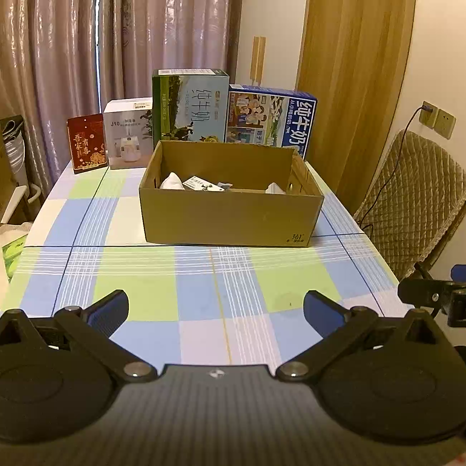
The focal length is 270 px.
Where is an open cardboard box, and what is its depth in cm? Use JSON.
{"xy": [229, 219], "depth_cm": 48.5}
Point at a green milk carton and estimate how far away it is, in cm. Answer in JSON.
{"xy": [189, 106], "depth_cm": 65.4}
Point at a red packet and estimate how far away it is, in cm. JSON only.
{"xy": [87, 142], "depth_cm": 66.7}
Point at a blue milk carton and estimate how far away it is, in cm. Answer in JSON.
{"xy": [272, 117], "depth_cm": 74.0}
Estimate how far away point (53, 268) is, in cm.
44.6
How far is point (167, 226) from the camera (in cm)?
49.5
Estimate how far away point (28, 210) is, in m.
1.310
